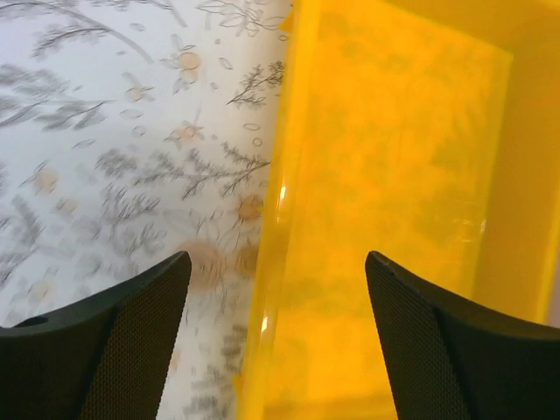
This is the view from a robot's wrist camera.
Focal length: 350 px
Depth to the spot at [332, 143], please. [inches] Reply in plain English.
The depth of the spot at [332, 143] is 10 inches.
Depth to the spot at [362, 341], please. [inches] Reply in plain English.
The depth of the spot at [362, 341] is 12 inches.
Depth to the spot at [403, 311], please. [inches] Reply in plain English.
The depth of the spot at [403, 311] is 4 inches.
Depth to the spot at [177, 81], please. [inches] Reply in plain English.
The depth of the spot at [177, 81] is 9 inches.
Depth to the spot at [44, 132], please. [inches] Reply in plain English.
The depth of the spot at [44, 132] is 8 inches.
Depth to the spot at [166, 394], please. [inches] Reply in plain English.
The depth of the spot at [166, 394] is 10 inches.
